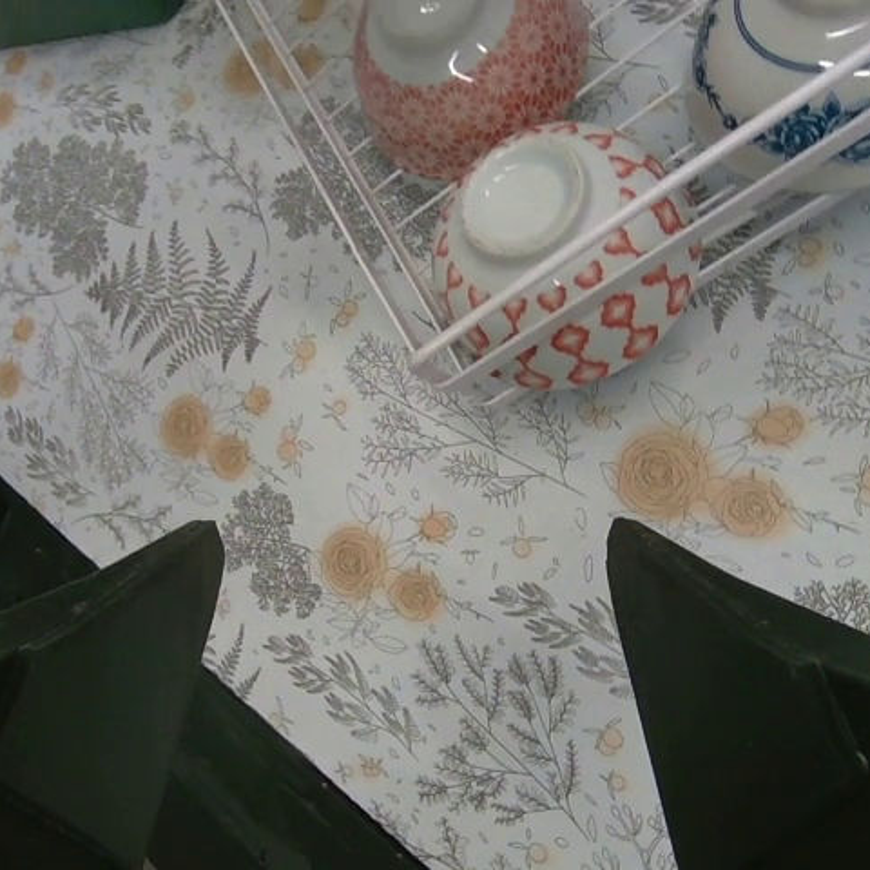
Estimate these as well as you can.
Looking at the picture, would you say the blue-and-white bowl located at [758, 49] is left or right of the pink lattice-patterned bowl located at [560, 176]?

Right.

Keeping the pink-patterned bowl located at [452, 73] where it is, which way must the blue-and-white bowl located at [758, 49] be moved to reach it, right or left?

Left.

